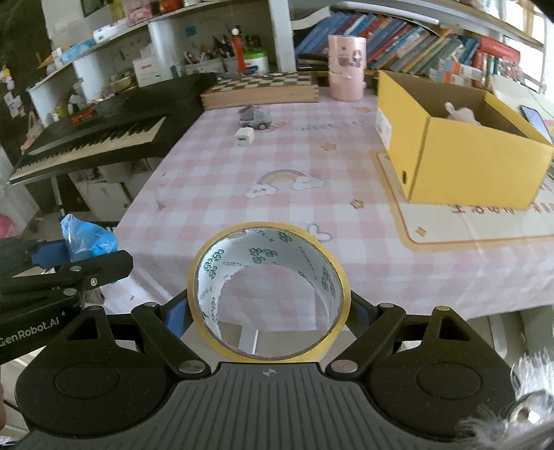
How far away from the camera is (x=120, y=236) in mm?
315

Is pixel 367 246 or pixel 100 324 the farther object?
pixel 367 246

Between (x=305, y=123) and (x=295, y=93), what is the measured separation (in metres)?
0.131

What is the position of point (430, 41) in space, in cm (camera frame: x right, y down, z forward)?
(50.2, -58.0, 51.3)

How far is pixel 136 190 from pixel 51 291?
3.906ft

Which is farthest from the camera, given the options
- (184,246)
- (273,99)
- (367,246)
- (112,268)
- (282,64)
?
(282,64)

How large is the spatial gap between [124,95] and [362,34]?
787mm

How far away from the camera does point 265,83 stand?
0.552 meters

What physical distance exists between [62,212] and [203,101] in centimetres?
93.5

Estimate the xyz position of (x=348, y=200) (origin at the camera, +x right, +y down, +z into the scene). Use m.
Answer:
(0.100, -0.036, 0.305)

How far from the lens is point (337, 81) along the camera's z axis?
20.38 inches

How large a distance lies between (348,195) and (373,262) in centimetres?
10.3

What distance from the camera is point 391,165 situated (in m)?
0.346

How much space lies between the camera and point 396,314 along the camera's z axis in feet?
0.268

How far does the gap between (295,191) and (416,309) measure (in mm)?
226

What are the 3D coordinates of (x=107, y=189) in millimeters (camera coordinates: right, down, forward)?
(-793, -199, 1108)

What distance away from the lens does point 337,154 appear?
38.0 centimetres

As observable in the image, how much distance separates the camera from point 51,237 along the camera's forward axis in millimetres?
1491

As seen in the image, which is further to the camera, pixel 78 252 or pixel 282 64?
pixel 282 64

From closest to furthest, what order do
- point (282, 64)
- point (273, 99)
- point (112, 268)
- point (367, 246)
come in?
point (112, 268) < point (367, 246) < point (273, 99) < point (282, 64)

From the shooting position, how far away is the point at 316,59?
632mm

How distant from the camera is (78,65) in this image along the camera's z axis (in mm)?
660
